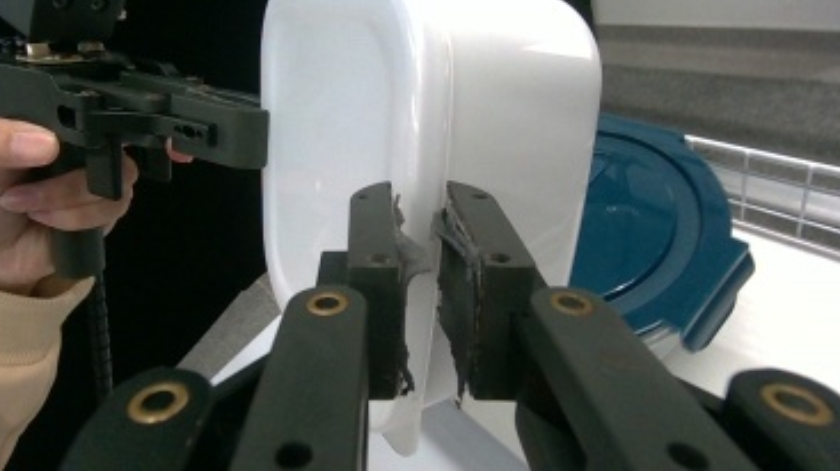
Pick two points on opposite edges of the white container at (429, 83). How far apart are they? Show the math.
Real size ≈ 12.7 cm
Edge pixels: (271, 132), (594, 126)
Apparent size = sqrt((594 - 271)^2 + (132 - 126)^2) = 323 px
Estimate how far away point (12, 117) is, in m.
0.21
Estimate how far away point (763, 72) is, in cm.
144.4
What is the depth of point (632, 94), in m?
1.61
